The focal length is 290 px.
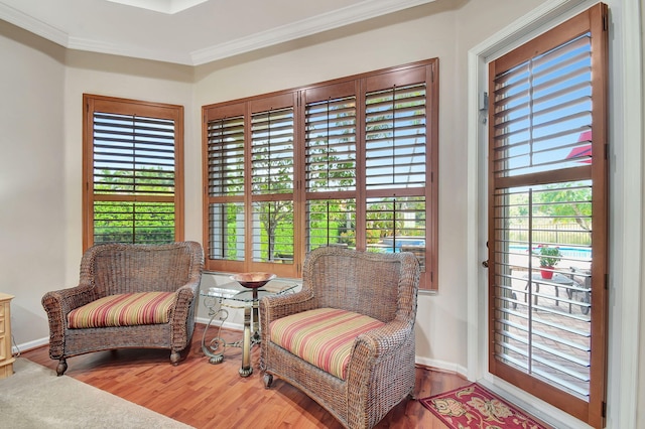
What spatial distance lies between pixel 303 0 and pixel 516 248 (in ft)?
8.11

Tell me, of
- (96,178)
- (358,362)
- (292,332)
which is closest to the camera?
(358,362)

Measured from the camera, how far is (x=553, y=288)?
5.41 ft

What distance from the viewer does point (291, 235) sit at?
9.53 feet

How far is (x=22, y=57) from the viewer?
2.69 metres

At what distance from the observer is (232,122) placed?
3.22 m

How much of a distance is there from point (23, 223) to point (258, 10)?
288cm

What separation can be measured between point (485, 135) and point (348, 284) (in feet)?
4.88

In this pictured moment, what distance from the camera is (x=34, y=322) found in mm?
2764

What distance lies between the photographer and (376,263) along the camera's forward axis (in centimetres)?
216

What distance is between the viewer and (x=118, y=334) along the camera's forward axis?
7.58 ft

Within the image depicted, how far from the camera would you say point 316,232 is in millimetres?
2781

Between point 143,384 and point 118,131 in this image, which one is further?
point 118,131

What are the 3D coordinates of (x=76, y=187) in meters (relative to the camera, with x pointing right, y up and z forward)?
(-2.53, 0.27, 3.00)

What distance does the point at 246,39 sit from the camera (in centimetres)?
297

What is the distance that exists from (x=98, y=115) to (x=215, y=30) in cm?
153

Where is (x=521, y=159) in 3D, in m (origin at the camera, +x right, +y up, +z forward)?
(1.26, 0.35, 1.85)

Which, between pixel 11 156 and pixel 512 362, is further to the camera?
pixel 11 156

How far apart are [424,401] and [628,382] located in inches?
40.4

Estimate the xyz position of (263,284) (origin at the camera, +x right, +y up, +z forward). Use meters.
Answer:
(-0.45, -0.54, 2.24)

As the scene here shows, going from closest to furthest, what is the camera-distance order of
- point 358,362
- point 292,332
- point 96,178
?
1. point 358,362
2. point 292,332
3. point 96,178

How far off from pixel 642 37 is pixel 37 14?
4259mm
